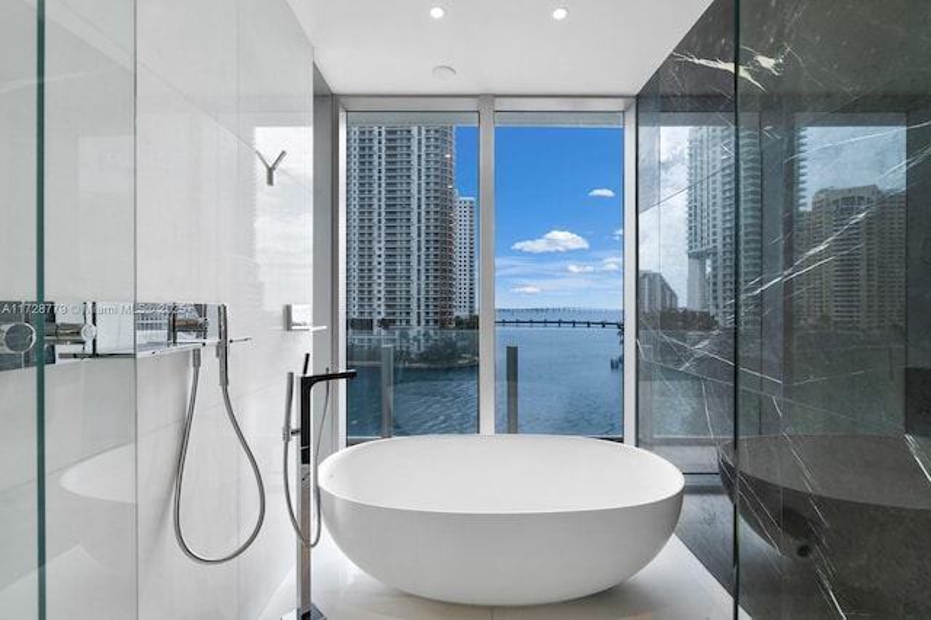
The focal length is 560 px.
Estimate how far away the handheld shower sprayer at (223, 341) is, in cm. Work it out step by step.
Opposite edges: (223, 304), (222, 388)
Real size ≈ 25.3 cm
Apparent size = √((223 - 222)² + (388 - 304)²) = 84 px
Depth = focal length · real size / apparent size = 560 · 25.3 / 84 = 168.7 cm
